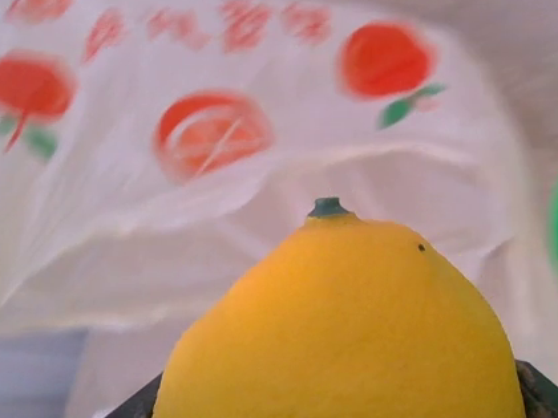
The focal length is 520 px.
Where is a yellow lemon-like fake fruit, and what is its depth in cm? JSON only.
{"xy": [334, 386], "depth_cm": 7.1}
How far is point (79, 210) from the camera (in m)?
0.24
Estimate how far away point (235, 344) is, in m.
0.08
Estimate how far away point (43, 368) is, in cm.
76.0
